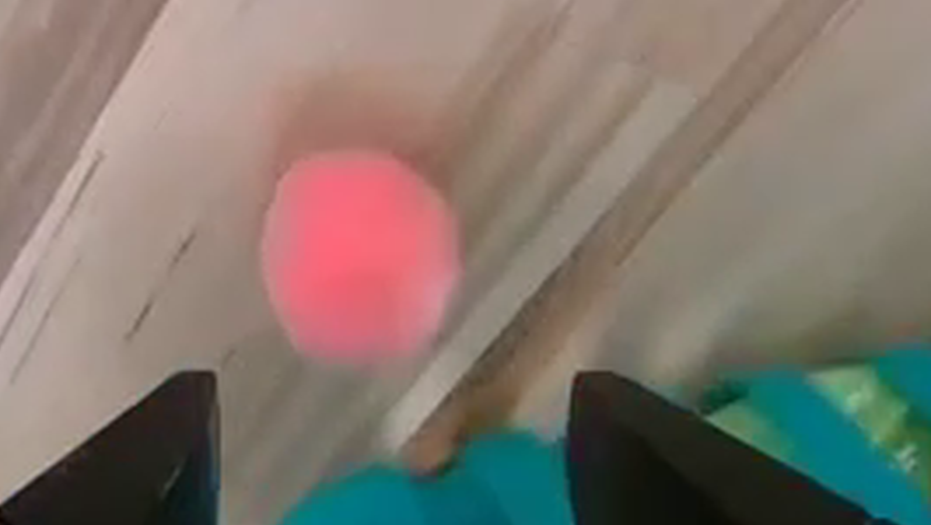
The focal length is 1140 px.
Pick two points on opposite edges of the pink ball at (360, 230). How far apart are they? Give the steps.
Actual span: about 3.3 cm
Opposite edges: (360, 148), (360, 362)
Span in the image = 362 - 148 = 214 px
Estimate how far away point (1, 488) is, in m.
0.216
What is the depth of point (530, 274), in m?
0.209
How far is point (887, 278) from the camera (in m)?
0.228
